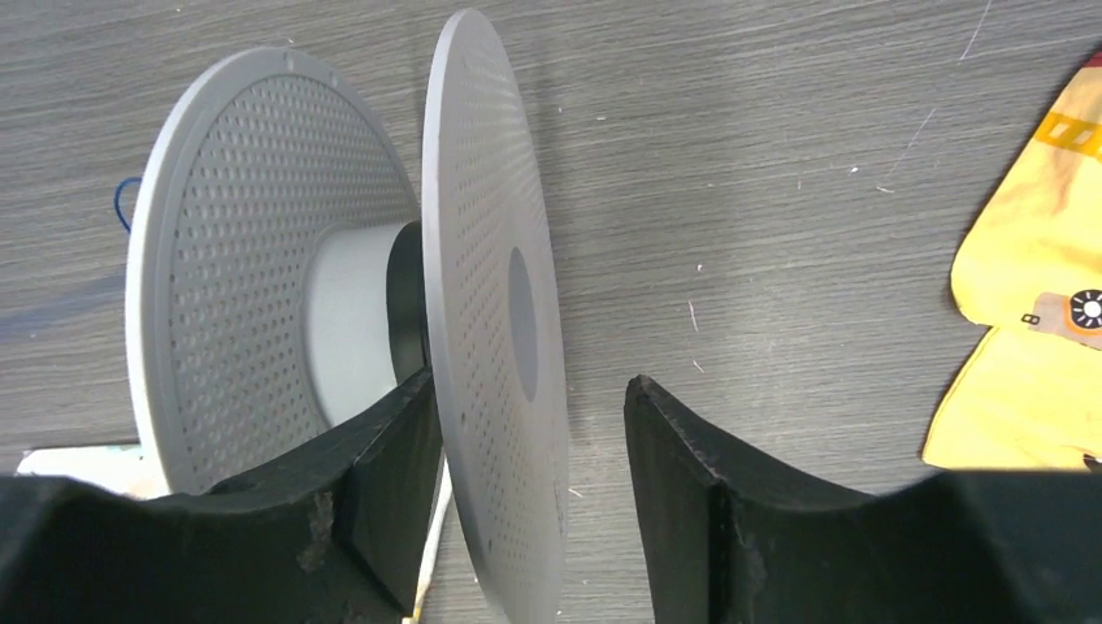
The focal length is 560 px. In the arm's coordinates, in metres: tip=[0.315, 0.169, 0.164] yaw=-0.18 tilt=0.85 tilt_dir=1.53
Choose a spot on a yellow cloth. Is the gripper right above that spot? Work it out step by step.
Yellow cloth: at (1019, 412)
Spot straight below the gripper: (579, 343)
Gap right in the image ≈ 0.213 m
Gap up in the image ≈ -0.030 m
Image right, in the arm's axes = (cos(yaw), sin(yaw)) = (cos(-0.18), sin(-0.18)) = (0.984, -0.179)
Image up, in the arm's axes = (-sin(yaw), cos(yaw)) = (0.179, 0.984)
Move = gap right * image right + gap up * image up = 0.213 * (0.984, -0.179) + (-0.030) * (0.179, 0.984) = (0.204, -0.068) m
Goal = tip + move = (0.315, 0.169) + (0.204, -0.068) = (0.519, 0.101) m
Distance to move = sqrt(0.204^2 + (-0.068)^2) = 0.215 m
Lined up (within 0.02 m)? 0.215 >= 0.02, so no
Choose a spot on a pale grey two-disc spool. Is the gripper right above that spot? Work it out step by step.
Pale grey two-disc spool: at (273, 169)
Spot straight below the gripper: (579, 343)
Gap right in the image ≈ -0.072 m
Gap up in the image ≈ 0.059 m
Image right, in the arm's axes = (cos(yaw), sin(yaw)) = (cos(-0.18), sin(-0.18)) = (0.984, -0.179)
Image up, in the arm's axes = (-sin(yaw), cos(yaw)) = (0.179, 0.984)
Move = gap right * image right + gap up * image up = -0.072 * (0.984, -0.179) + 0.059 * (0.179, 0.984) = (-0.060, 0.071) m
Goal = tip + move = (0.315, 0.169) + (-0.060, 0.071) = (0.255, 0.240) m
Distance to move = sqrt((-0.060)^2 + 0.071^2) = 0.093 m
Lined up (within 0.02 m)? 0.093 >= 0.02, so no
